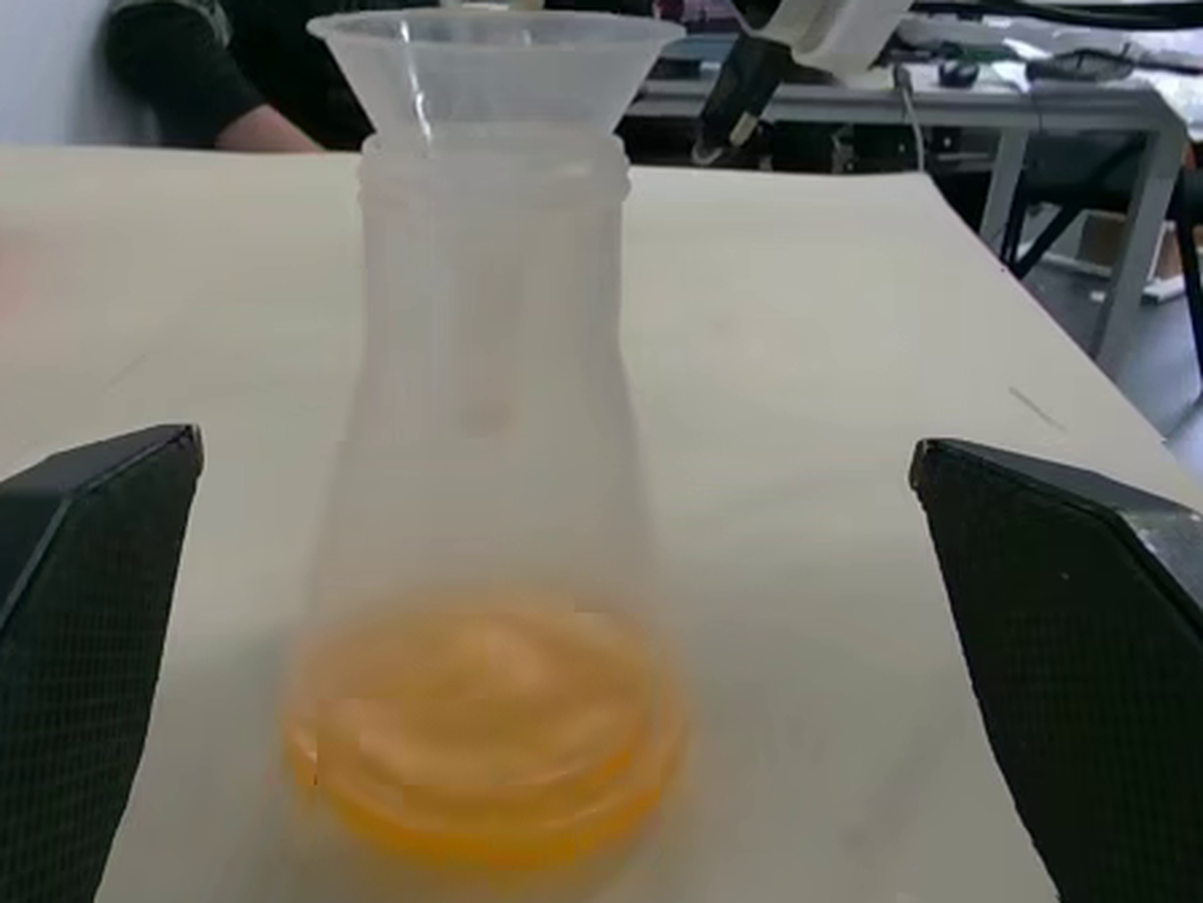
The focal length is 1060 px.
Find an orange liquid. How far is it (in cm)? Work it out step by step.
Pixel: (527, 732)
Edge pixels: (288, 726), (683, 726)
Apparent span = 683 - 288 = 395 px
Real span ~ 8.6 cm
Distance from the camera = focal length * real span / apparent span = 1060 * 8.6 / 395 = 23.1 cm
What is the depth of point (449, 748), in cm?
22.1
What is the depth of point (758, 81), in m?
0.236
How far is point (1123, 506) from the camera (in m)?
0.075
